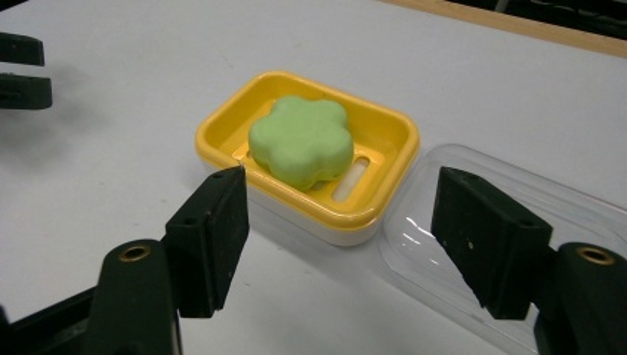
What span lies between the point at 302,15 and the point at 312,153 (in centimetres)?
24.7

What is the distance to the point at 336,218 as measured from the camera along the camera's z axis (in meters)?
0.168

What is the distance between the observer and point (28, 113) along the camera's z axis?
0.932 ft

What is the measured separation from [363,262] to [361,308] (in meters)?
0.026

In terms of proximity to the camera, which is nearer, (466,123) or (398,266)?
(398,266)

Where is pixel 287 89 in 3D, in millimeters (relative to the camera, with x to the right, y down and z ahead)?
(-19, -67, 244)

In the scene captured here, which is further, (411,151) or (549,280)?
(411,151)

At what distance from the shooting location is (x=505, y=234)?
70mm

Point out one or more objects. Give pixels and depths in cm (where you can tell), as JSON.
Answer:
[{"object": "yellow soap dish", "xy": [228, 126], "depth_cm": 22.6}, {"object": "clear plastic lid", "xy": [518, 184]}, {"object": "green flower-shaped soap", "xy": [300, 139], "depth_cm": 18.6}]

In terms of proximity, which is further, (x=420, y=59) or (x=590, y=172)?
(x=420, y=59)

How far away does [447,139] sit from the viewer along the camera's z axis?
0.242m

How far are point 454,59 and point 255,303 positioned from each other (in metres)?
0.274

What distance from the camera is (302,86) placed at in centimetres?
23.5

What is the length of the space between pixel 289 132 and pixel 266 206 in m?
0.047

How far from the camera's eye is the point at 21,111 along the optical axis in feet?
0.936

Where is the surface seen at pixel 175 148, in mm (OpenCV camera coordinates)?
(-107, -22, 250)

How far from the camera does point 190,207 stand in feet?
0.245

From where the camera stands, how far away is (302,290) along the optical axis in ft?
0.593
